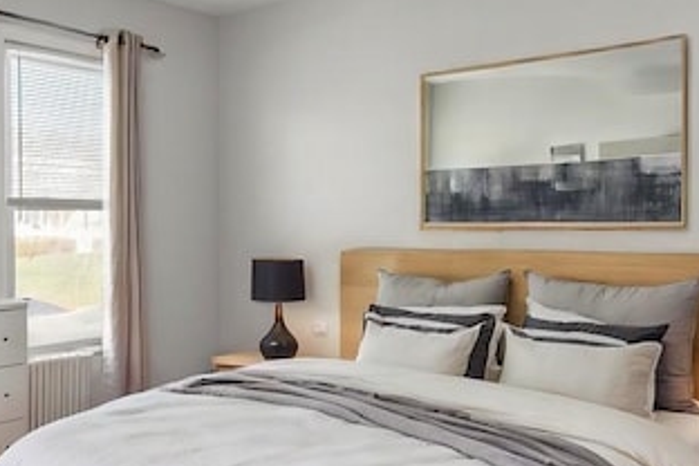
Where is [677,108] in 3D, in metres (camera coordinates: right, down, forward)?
(1.35, -0.53, 3.49)

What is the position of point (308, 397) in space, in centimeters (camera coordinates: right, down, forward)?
(-16, 58, 273)

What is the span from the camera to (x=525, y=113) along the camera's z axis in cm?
386

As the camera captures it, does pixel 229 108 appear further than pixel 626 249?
Yes

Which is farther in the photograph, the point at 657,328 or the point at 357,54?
the point at 357,54

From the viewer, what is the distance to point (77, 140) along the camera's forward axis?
13.5 ft

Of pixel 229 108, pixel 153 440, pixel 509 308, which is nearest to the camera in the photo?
pixel 153 440

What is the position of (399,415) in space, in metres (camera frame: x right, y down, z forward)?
(0.15, 0.59, 2.56)

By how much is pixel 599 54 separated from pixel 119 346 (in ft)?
9.36

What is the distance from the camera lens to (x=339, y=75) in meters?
4.46

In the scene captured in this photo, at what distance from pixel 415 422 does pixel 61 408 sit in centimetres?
232

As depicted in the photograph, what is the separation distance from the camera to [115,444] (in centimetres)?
221

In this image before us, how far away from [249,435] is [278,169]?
2.60 meters

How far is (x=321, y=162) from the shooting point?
4533 millimetres

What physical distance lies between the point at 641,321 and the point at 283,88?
2435mm

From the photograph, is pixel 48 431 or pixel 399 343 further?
pixel 399 343

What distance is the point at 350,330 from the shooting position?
4285 millimetres

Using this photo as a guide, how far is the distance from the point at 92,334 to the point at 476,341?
216 centimetres

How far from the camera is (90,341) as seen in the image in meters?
4.21

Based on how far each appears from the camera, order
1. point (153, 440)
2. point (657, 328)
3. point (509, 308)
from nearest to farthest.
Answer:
point (153, 440) → point (657, 328) → point (509, 308)

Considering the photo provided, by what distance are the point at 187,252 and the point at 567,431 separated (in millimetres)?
2898

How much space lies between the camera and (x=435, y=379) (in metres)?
3.00

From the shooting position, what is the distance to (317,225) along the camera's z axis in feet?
14.9
